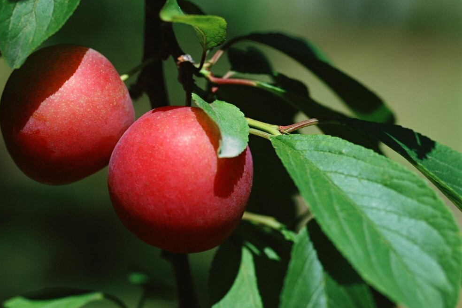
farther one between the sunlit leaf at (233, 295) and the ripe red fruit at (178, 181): the sunlit leaf
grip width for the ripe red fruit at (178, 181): 1.6 in
